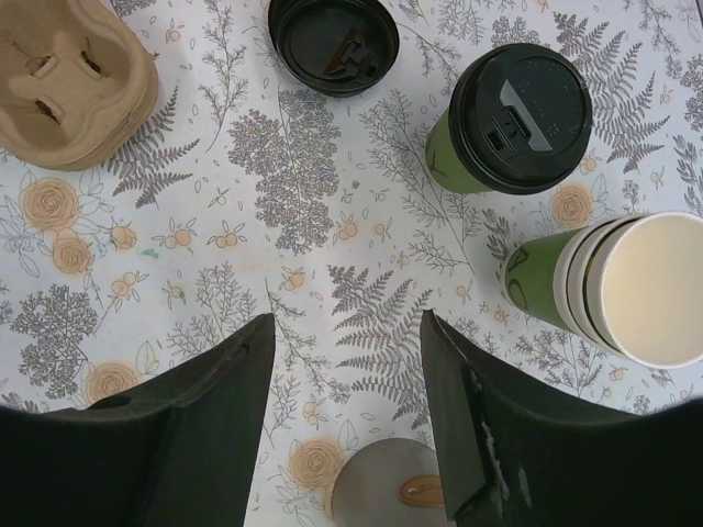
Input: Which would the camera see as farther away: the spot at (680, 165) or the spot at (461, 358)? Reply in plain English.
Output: Looks like the spot at (680, 165).
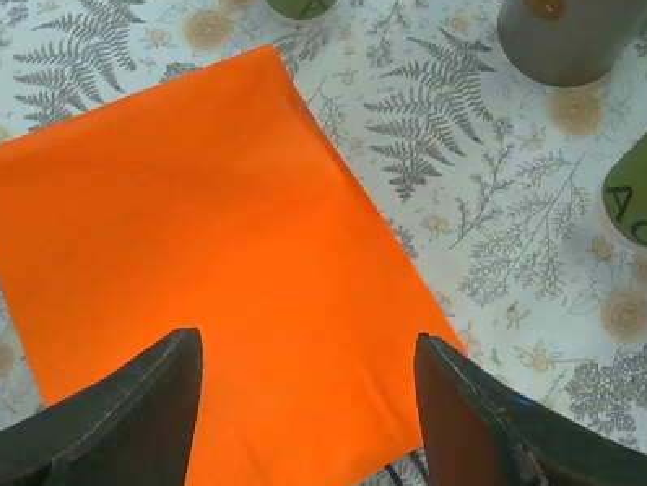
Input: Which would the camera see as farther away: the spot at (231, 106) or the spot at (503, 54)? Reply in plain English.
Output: Looks like the spot at (503, 54).
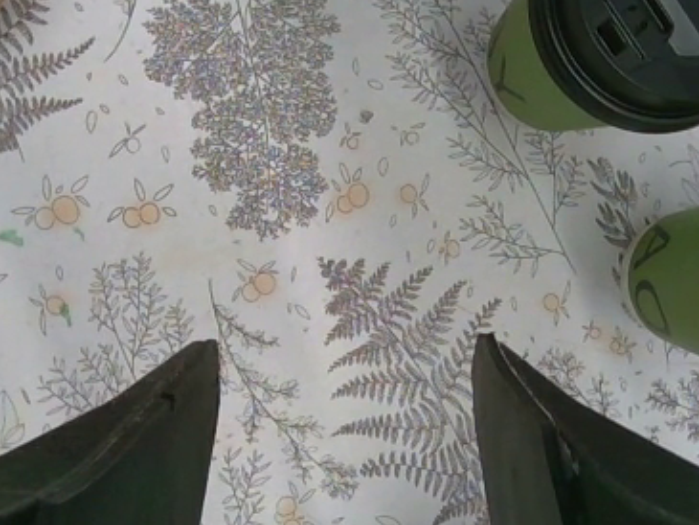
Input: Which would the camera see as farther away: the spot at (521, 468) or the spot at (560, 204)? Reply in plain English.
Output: Looks like the spot at (560, 204).
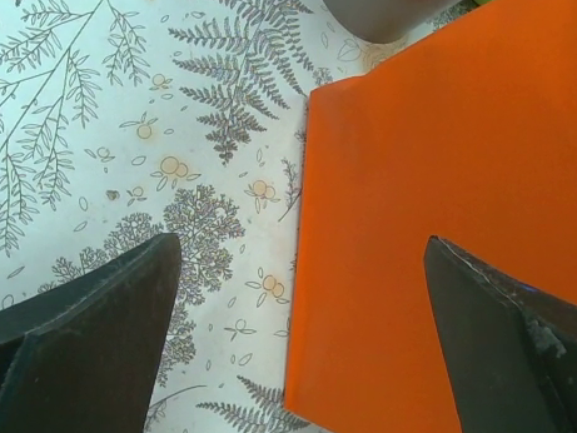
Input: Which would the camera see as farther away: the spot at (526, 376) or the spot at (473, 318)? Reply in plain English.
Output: Looks like the spot at (473, 318).
